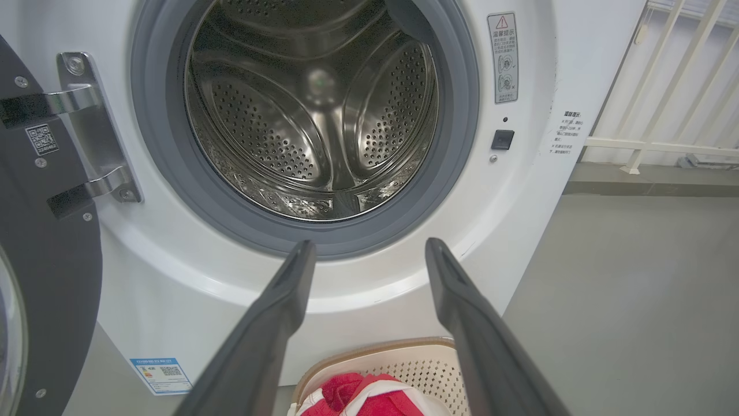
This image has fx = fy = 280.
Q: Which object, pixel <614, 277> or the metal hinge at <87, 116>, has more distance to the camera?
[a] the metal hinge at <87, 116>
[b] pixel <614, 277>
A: b
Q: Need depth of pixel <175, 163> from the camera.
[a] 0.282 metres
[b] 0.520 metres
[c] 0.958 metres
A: a
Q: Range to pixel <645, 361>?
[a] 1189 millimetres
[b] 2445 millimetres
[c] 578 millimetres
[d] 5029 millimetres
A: c
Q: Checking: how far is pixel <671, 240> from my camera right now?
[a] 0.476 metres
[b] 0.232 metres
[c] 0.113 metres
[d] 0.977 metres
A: d
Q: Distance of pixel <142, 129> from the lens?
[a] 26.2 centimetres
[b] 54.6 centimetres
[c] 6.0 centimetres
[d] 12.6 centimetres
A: a
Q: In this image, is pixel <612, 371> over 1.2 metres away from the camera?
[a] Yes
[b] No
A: b
